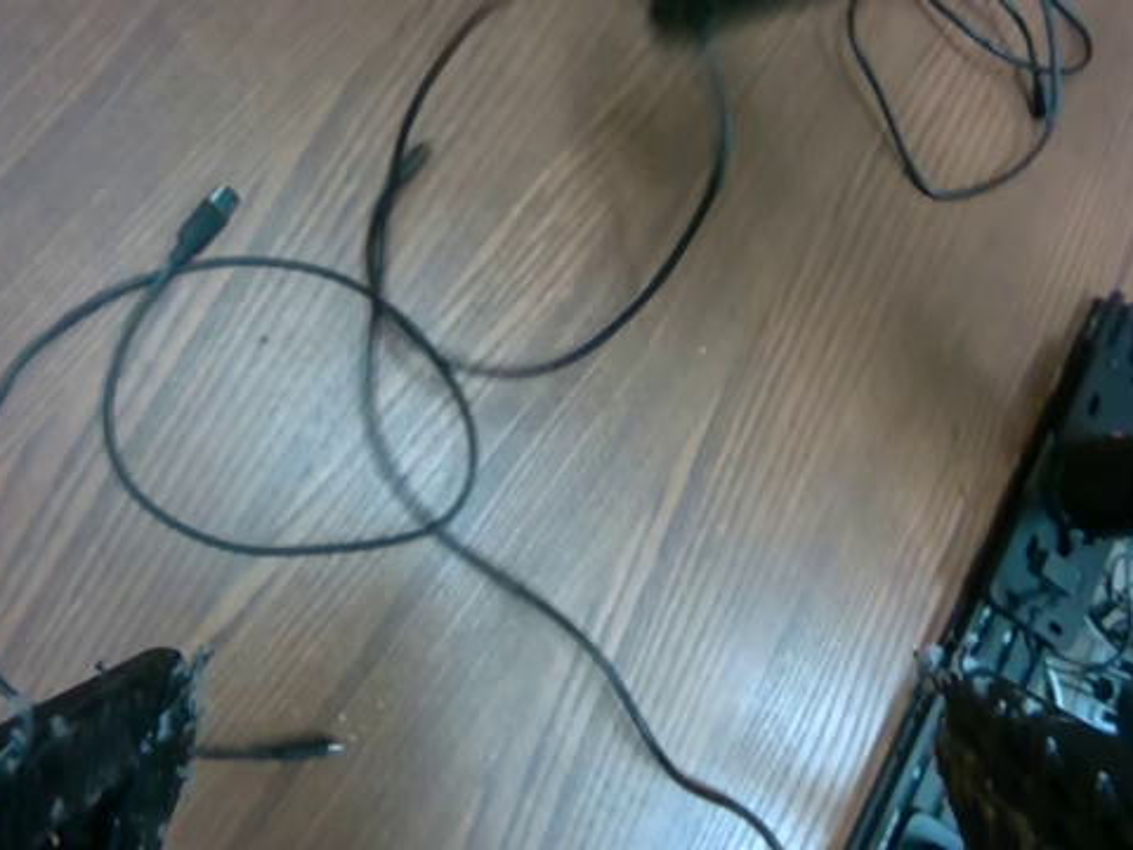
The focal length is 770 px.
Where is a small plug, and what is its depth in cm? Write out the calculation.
Position in the image: (208, 216)
Opposite edges: (171, 263), (232, 191)
Apparent span = √((232 - 171)² + (263 - 191)²) = 94 px
Actual span ≈ 5.0 cm
Distance = focal length × actual span / apparent span = 770 × 5.0 / 94 = 41.0 cm
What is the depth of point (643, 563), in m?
0.441
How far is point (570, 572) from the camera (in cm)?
42.9
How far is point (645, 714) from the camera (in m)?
0.428
